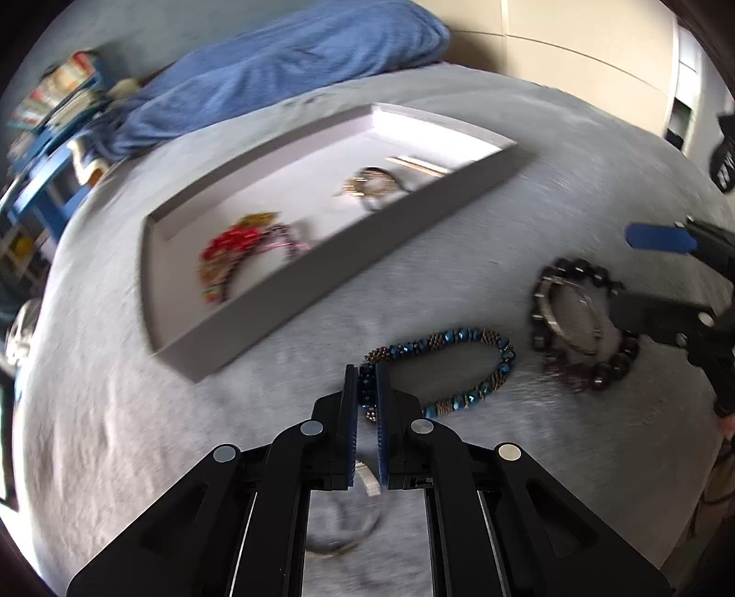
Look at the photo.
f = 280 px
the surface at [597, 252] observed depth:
6 in.
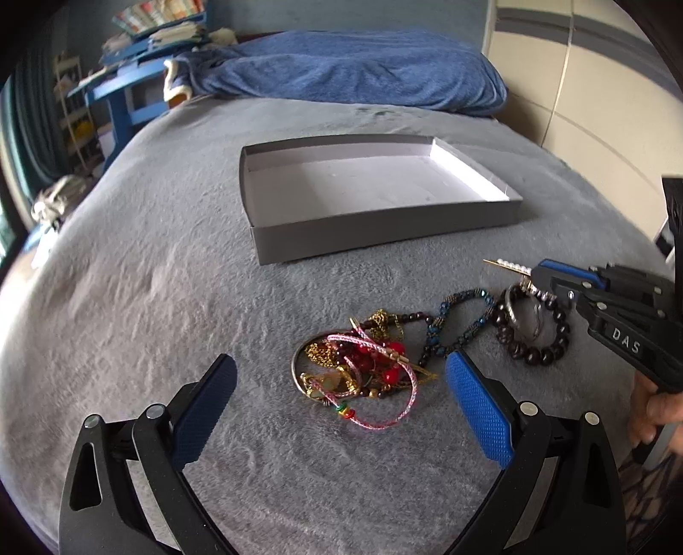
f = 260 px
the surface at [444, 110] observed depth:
32 in.
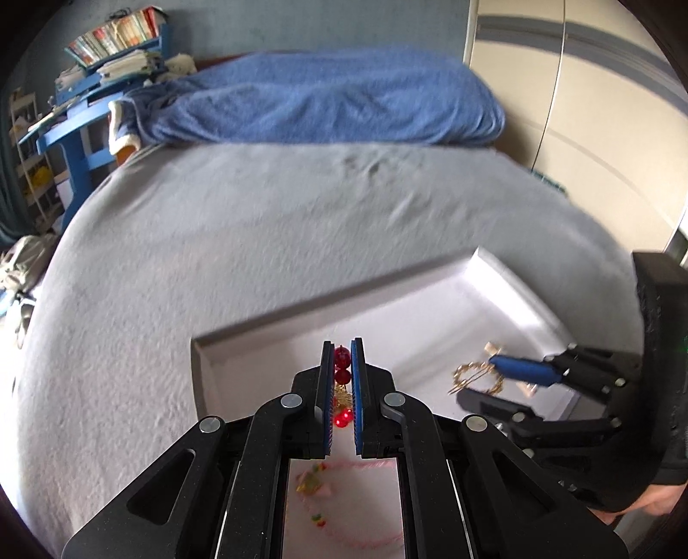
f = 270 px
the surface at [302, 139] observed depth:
28 in.
